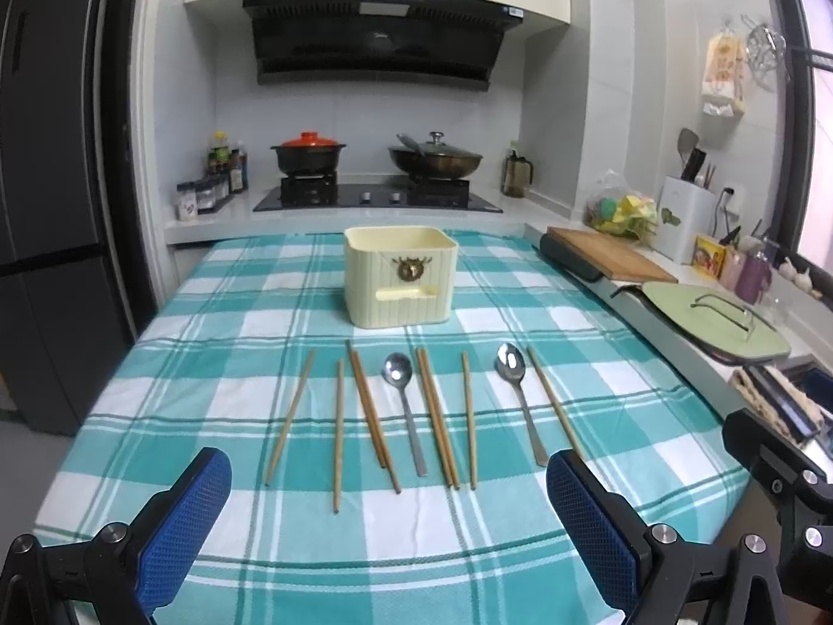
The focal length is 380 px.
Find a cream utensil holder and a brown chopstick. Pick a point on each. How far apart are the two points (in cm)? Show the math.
Cream utensil holder: pixel (397, 269), depth ≈ 52.4 cm
Brown chopstick: pixel (305, 371), depth ≈ 46.9 cm
Gap in the image plane ≈ 18.2 cm
Depth gap = 52.4 - 46.9 = 5.5 cm
Straight-line distance = √(gap in the image plane² + depth gap²) = √(18.2² + 5.5²) = 19.0 cm
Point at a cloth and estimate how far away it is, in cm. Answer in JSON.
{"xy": [432, 592], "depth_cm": 23.9}
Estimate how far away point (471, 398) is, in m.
0.435
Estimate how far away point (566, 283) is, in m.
0.775
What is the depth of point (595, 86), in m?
0.844
